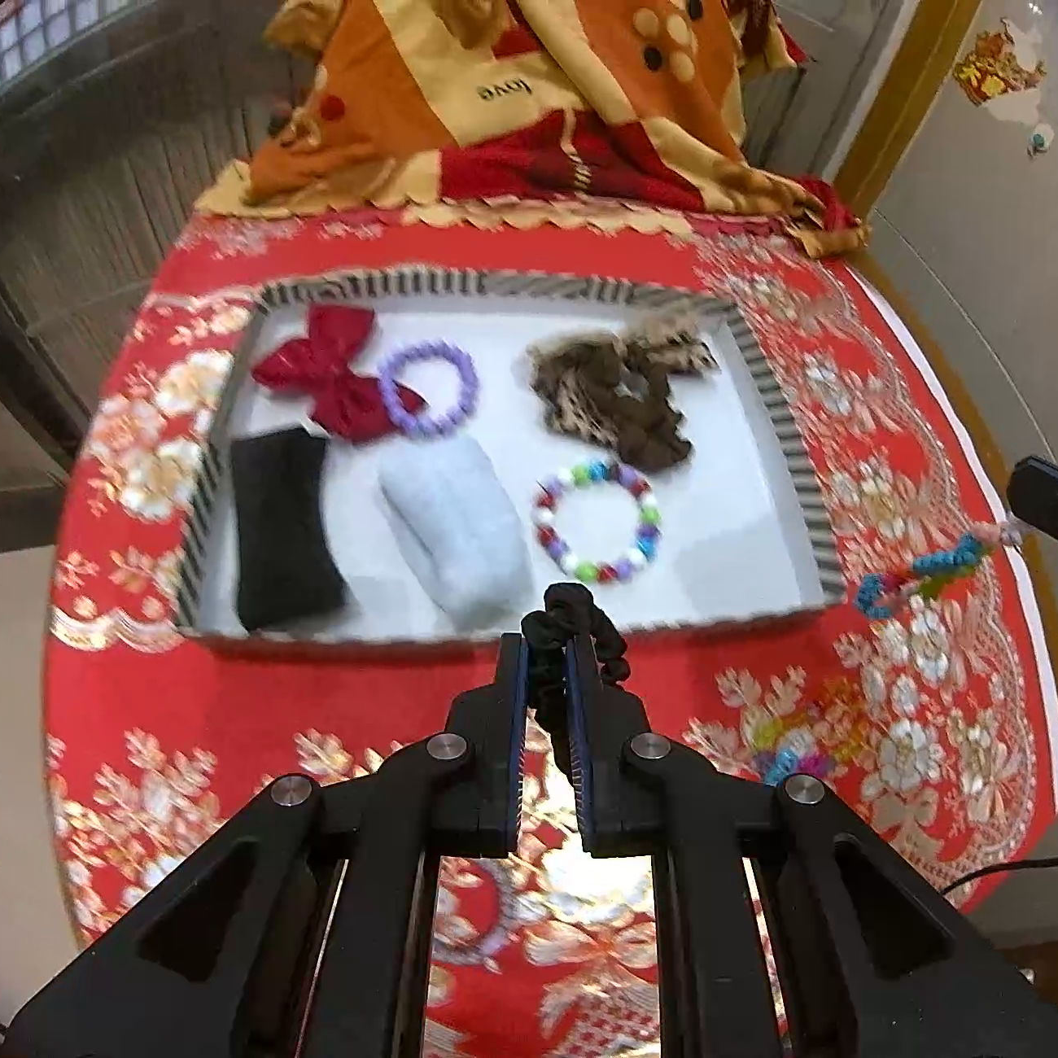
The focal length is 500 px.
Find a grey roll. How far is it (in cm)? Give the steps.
Pixel: (454, 534)
Endpoints: (411, 440), (503, 618)
Span in pixels = √((503 - 411)² + (618 - 440)²) = 200 px
Actual span ≈ 9.2 cm
Depth = focal length · actual span / span in pixels = 500 · 9.2 / 200 = 23.0 cm
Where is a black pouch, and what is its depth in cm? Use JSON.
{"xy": [279, 531], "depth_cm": 20.3}
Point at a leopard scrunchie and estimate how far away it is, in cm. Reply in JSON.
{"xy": [622, 382], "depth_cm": 28.7}
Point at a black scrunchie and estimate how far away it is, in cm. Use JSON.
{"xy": [571, 622], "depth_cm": 12.7}
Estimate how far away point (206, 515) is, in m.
0.209
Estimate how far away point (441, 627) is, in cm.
22.8
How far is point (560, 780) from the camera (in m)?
0.208
